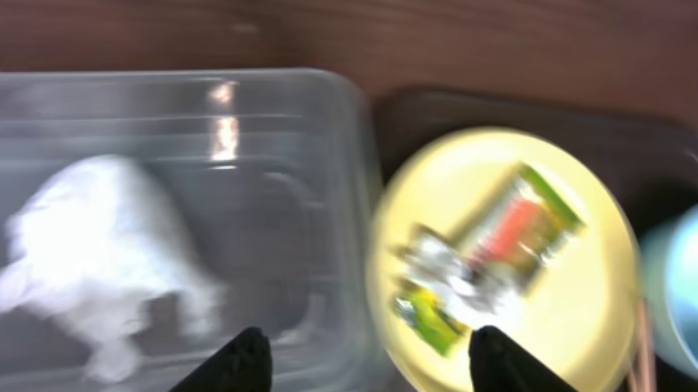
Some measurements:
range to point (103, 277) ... 22.2 centimeters
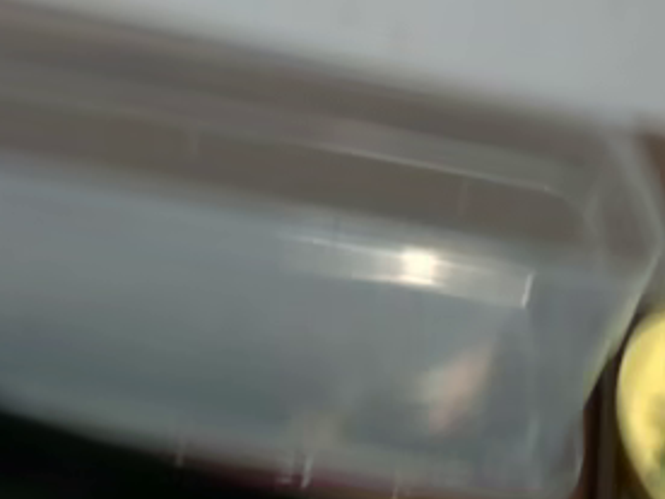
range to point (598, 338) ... 24.6 centimeters
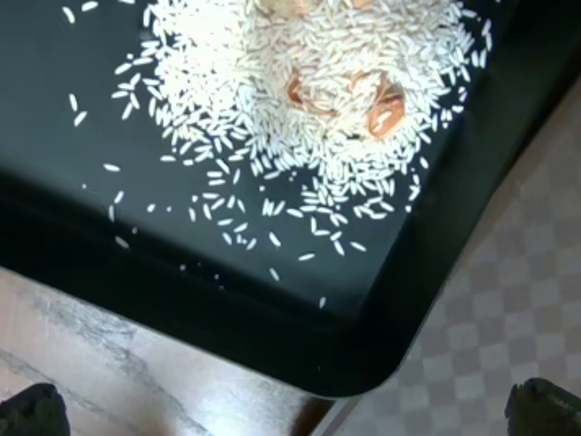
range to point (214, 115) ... 20.6 centimeters
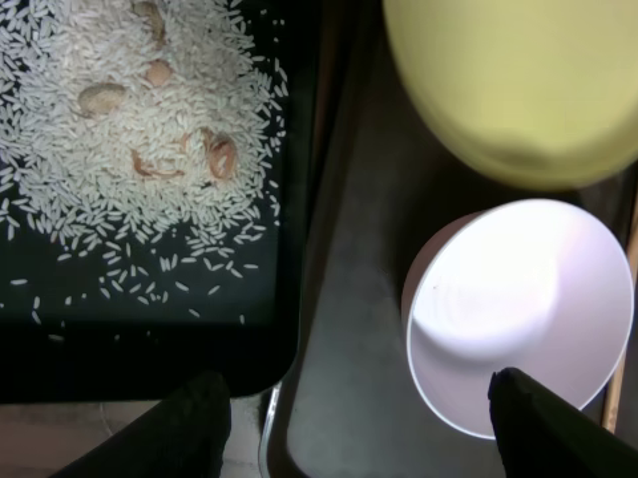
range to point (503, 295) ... 24.1 centimeters
